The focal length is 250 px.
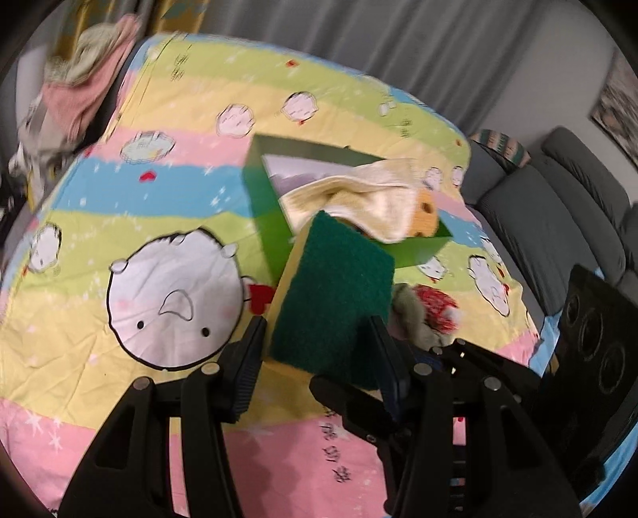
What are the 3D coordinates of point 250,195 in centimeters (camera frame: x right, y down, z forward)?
(-9.0, -8.5, 30.1)

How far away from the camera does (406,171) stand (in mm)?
292

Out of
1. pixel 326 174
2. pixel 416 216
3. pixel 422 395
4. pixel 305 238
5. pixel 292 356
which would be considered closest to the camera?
pixel 422 395

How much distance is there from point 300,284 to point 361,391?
0.187 ft

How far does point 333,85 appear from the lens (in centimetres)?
44.6

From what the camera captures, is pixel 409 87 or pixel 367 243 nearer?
pixel 367 243

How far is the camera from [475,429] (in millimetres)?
52

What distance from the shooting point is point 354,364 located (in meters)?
0.114

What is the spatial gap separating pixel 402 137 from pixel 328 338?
62.5cm

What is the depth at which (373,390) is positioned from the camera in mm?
112

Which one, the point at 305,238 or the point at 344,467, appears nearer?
the point at 305,238

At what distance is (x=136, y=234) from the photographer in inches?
8.45

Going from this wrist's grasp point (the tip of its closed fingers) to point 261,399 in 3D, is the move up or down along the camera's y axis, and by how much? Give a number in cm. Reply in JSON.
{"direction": "down", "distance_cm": 8.1}

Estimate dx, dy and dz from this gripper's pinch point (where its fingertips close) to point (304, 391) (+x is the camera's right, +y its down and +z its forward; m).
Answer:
(-0.013, 0.081, 0.063)

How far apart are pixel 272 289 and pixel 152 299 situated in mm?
123

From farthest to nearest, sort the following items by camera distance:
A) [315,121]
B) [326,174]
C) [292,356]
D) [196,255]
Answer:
[315,121] → [326,174] → [196,255] → [292,356]

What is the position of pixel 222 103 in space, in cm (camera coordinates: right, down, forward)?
(-19.0, -30.8, 37.7)

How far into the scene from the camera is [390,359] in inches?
3.27

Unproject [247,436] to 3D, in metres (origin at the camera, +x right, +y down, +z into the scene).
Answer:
(-0.057, 0.139, 0.150)

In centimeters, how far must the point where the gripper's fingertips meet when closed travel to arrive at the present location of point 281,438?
11.7

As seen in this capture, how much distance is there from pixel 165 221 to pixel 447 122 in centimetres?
82.6

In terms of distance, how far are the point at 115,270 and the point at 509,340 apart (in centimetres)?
60.0

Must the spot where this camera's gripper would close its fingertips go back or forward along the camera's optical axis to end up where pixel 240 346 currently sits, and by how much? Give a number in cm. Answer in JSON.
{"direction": "back", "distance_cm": 3.9}

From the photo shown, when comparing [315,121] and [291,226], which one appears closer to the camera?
[291,226]

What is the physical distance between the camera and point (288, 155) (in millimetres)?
342

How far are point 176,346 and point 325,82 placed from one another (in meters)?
0.553

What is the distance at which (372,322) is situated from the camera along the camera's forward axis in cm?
11.4
